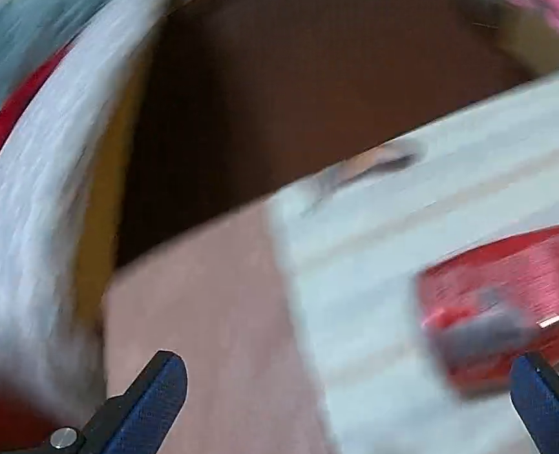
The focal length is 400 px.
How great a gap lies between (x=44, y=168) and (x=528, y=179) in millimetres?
583

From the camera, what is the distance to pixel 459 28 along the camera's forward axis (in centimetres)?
106.7

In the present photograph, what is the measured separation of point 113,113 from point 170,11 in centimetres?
175.5

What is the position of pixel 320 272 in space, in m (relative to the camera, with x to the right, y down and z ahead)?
(0.028, 0.031, 0.272)

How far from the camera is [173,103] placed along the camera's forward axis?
4.965 feet

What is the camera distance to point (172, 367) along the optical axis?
103 millimetres

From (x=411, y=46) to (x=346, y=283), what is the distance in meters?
1.098

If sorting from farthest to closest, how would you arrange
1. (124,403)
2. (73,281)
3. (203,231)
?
(73,281) > (203,231) > (124,403)

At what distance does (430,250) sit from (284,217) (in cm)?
11.9

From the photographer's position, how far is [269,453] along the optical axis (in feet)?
0.720

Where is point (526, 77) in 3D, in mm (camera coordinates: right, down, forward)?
(640, -411, 855)

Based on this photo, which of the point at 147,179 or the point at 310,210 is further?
the point at 147,179

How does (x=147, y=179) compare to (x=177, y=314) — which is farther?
(x=147, y=179)

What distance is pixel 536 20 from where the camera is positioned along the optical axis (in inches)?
26.73

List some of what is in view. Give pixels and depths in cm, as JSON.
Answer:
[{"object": "pink cloth", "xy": [214, 414], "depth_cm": 25.0}, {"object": "crushed red soda can", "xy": [524, 304], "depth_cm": 15.8}]

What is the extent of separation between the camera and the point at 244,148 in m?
1.139

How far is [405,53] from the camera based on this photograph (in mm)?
1090

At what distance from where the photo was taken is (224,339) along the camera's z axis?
278 millimetres
